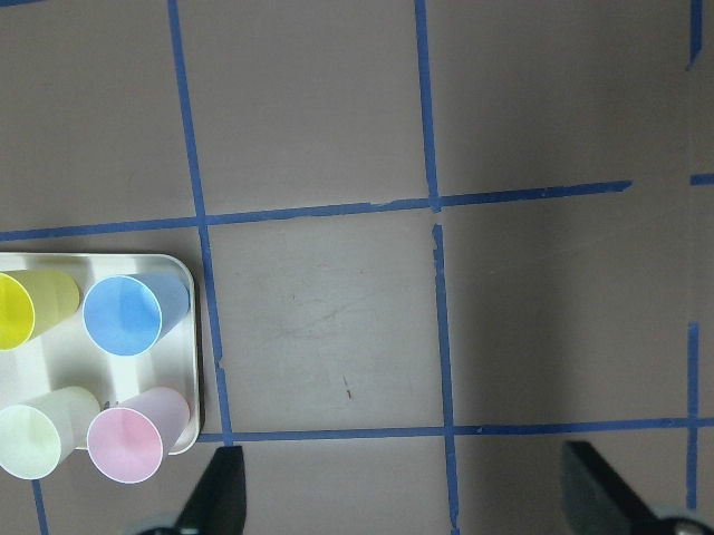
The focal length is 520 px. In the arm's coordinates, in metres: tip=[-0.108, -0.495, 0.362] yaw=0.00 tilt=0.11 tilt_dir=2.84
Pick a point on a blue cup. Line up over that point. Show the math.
Blue cup: at (129, 311)
Going straight down, the gripper lands at: (413, 295)
Error right in the image ≈ -0.286 m
Error up in the image ≈ -0.009 m
Image right, in the arm's axes = (cos(yaw), sin(yaw)) = (cos(0.00), sin(0.00)) = (1.000, 0.000)
Image up, in the arm's axes = (-sin(yaw), cos(yaw)) = (0.000, 1.000)
Move = error right * image right + error up * image up = -0.286 * (1.000, 0.000) + (-0.009) * (0.000, 1.000) = (-0.286, -0.009) m
Target = tip + move = (-0.108, -0.495) + (-0.286, -0.009) = (-0.394, -0.504) m
Length of the move = sqrt((-0.286)^2 + (-0.009)^2) = 0.286 m
Lined up to begin with (within 0.02 m)? 0.286 >= 0.02, so no
